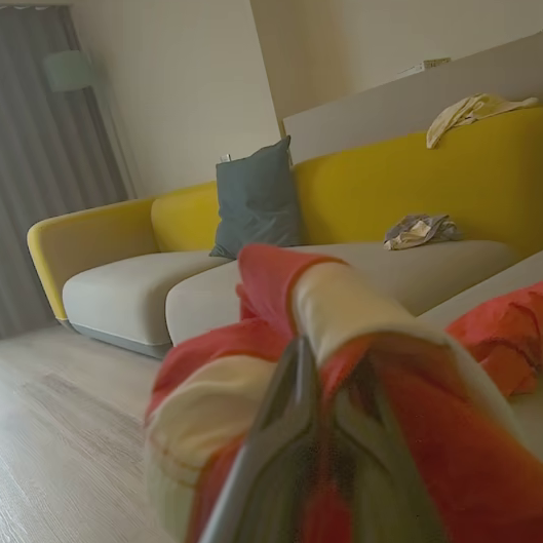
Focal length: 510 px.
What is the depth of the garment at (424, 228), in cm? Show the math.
Physical size ≈ 18.7 cm
Edge pixels: (385, 235), (454, 224)
Apparent size = √((454 − 385)² + (235 − 224)²) = 70 px
Depth = focal length × physical size ÷ apparent size = 510 × 18.7 ÷ 70 = 136.2 cm
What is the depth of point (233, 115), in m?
2.439
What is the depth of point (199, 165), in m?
2.774
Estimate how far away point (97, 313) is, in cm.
220.1
